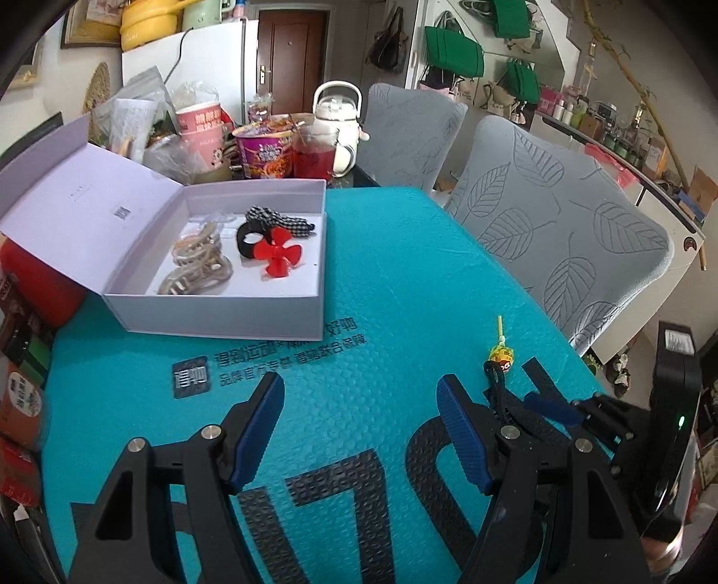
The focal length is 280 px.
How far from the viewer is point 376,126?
0.784m

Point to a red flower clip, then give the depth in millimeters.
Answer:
[278, 258], 285 millimeters

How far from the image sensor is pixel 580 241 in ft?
1.117

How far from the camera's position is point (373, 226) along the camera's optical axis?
1.231ft

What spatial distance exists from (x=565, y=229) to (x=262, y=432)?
50.5cm

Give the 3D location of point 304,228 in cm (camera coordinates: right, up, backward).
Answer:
(-6.7, 9.4, -33.2)

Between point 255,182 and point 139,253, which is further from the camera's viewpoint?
point 255,182

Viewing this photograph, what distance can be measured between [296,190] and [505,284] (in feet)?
1.010

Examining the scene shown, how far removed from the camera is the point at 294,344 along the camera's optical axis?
0.796 feet

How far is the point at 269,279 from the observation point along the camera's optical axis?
0.289m

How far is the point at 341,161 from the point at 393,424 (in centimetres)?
45.2

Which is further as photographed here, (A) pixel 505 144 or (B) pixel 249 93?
(B) pixel 249 93

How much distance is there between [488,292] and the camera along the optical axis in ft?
1.011

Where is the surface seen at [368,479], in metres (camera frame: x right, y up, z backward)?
(0.008, -0.126, -0.170)

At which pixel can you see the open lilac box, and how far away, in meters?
[216,310], 0.208 meters

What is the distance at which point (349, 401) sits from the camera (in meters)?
0.212

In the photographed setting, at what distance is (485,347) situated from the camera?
0.845 ft

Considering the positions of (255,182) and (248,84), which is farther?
(248,84)

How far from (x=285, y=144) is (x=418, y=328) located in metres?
0.412

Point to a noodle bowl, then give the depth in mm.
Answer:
[265,151], 427 mm
